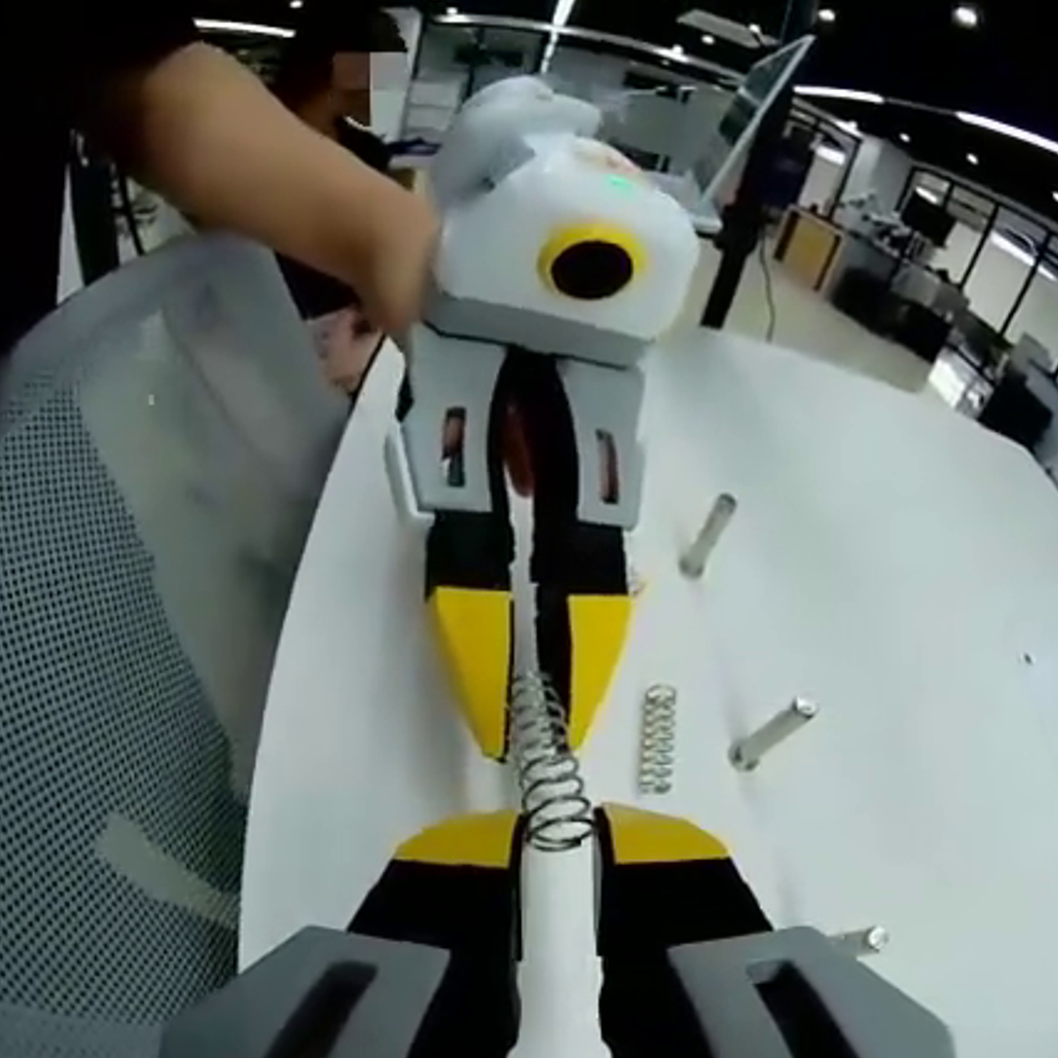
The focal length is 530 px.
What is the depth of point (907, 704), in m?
0.276
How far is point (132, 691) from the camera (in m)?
0.165
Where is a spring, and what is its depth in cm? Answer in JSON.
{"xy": [535, 701], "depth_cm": 14.7}
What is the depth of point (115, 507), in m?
0.170
